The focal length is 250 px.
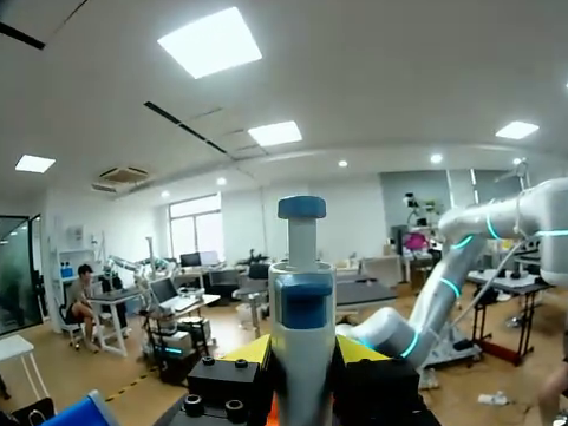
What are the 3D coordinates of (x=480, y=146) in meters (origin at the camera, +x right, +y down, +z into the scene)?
(3.364, -1.292, 3.301)

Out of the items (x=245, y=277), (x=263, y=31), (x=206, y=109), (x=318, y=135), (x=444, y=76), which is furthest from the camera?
(x=245, y=277)

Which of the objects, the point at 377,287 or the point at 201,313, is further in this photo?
the point at 201,313

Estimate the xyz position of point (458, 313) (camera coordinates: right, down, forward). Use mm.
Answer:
(2432, 1337, 2665)

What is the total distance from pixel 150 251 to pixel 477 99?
440.4 cm

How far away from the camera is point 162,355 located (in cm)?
211.6

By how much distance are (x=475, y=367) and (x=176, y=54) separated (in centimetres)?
342.6

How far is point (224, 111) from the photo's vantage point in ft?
8.230

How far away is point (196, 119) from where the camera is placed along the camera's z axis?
2.559 m

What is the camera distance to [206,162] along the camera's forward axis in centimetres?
397.0

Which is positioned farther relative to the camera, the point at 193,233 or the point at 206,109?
the point at 193,233

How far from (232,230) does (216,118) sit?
3310 millimetres

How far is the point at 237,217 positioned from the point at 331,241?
212.0 centimetres

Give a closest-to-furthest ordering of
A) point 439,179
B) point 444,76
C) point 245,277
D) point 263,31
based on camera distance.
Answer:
1. point 263,31
2. point 444,76
3. point 245,277
4. point 439,179

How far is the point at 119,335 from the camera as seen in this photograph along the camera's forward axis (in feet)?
7.615

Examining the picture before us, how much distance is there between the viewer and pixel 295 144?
3.711 metres

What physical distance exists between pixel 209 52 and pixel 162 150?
2.031 metres

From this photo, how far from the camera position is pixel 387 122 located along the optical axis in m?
2.989

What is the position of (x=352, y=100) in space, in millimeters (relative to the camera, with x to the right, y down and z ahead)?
(718, -1245, 2480)

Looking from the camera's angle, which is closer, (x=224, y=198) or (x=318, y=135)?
(x=318, y=135)

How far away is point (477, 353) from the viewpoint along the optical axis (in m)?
1.463

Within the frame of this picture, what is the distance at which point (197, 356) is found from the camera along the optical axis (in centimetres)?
237.0

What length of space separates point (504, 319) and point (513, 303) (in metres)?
0.726
